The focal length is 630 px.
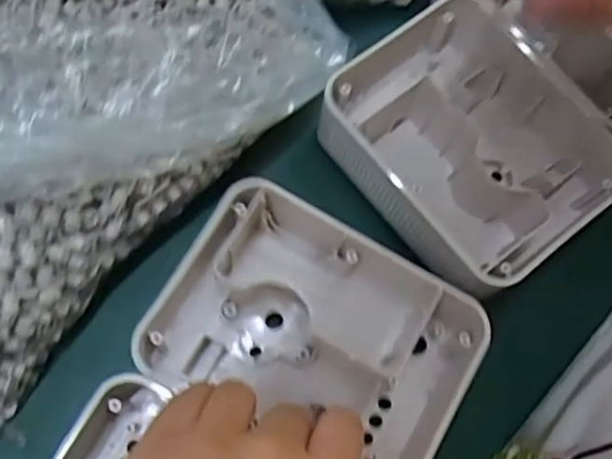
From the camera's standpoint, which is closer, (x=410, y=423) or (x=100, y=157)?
(x=100, y=157)

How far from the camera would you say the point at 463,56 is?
0.350 metres

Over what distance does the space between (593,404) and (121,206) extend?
0.655ft

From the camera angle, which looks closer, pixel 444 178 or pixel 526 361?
pixel 444 178

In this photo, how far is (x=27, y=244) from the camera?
0.824ft

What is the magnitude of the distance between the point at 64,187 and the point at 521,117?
0.773 ft

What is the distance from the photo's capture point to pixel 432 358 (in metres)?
0.297

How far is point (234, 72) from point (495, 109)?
146mm

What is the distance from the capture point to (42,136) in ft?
0.773

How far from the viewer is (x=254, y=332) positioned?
29.2cm

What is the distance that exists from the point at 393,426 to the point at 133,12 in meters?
0.226

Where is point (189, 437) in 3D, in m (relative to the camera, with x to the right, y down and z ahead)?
(-0.037, 0.066, 0.192)

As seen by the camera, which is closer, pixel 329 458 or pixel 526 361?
pixel 329 458

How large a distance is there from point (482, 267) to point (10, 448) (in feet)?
0.748

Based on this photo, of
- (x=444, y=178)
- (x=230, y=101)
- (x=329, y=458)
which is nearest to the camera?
(x=329, y=458)

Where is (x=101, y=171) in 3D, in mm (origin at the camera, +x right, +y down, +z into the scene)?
(-83, -23, 251)

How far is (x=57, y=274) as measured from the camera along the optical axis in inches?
10.34

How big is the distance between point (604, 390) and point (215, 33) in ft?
0.732

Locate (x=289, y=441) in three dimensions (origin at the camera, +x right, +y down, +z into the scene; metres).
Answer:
(-0.006, 0.070, 0.202)

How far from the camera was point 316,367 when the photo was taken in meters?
0.293

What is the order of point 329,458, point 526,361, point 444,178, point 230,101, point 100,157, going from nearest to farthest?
point 329,458, point 100,157, point 230,101, point 444,178, point 526,361

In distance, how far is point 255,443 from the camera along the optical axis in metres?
0.194

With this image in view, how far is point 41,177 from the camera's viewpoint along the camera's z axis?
0.794 feet
